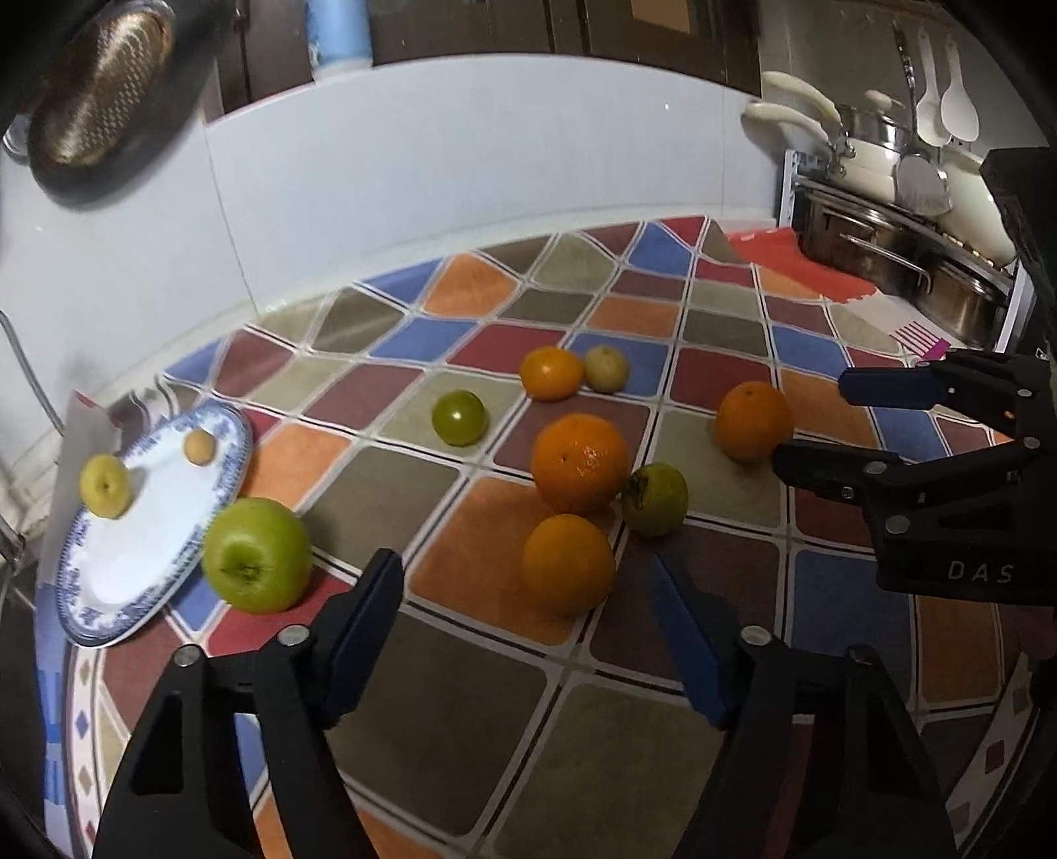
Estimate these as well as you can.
**Question:** What are the coordinates, in cm, of the larger green apple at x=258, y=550 in a camera-centered frame with axes x right, y down, z forward?
**Answer:** [-9.9, 3.8, 12.5]

